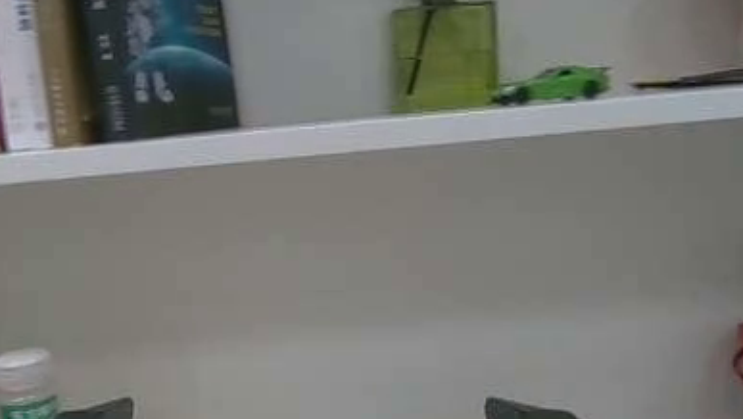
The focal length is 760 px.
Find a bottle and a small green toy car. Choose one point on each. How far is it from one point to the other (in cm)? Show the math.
Bottle: at (23, 373), depth ≈ 51.5 cm
Small green toy car: at (569, 83), depth ≈ 51.7 cm
Gap across the image ≈ 42.1 cm
Depth gap = 51.7 - 51.5 = 0.2 cm
Distance = √(gap across the image² + depth gap²) = √(42.1² + 0.2²) = 42.1 cm
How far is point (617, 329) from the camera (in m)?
0.731
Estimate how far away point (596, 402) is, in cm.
74.3
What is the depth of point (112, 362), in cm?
73.3
